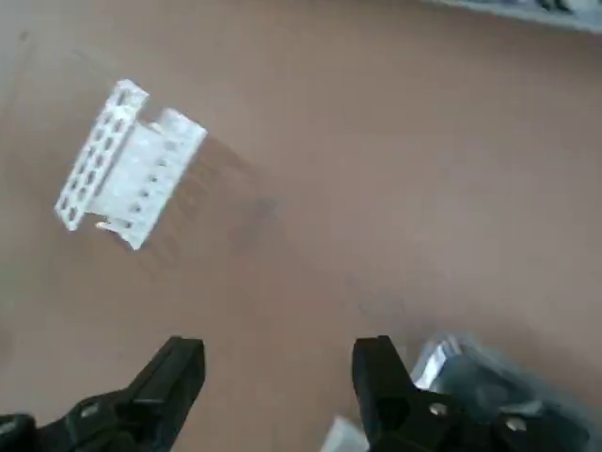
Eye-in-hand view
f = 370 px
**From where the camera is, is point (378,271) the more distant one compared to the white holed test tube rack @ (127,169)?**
Nope.

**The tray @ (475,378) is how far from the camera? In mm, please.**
Estimated at 320 millimeters.

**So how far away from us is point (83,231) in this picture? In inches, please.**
I'd say 26.4 inches.

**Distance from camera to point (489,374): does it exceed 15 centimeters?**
Yep.

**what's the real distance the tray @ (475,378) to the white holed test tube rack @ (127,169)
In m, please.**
Best guess: 0.525 meters.

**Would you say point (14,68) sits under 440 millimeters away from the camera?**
Nope.

